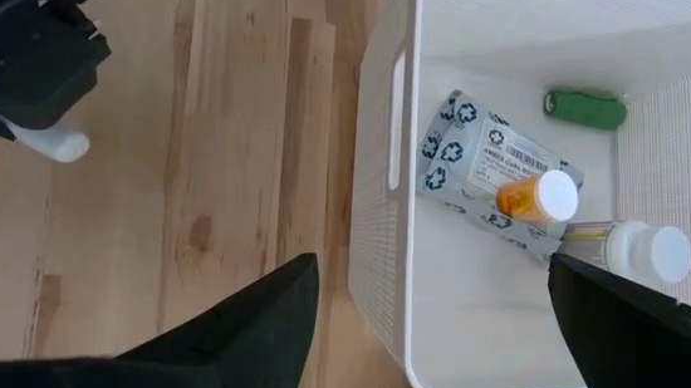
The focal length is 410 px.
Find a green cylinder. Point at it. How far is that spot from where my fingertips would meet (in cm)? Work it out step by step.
Where the fingertips would meet: at (441, 267), depth ~ 10.9 cm
Green cylinder: at (584, 106), depth ~ 48.7 cm
Forward = object depth - fingertip depth = 48.7 - 10.9 = 37.8 cm
Right of the fingertips ~ 20.9 cm
Down from the fingertips ~ -13.0 cm
Distance = sqrt(forward**2 + right**2 + down**2) = sqrt(37.8**2 + 20.9**2 + (-13.0)**2) = 45.1 cm
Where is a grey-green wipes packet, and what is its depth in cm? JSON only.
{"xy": [476, 161], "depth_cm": 40.6}
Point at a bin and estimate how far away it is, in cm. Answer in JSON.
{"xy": [383, 224], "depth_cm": 25.2}
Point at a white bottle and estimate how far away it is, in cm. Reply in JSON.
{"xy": [646, 251], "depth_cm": 36.2}
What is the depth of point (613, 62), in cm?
43.6
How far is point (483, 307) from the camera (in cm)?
43.4
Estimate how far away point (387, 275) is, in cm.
22.9
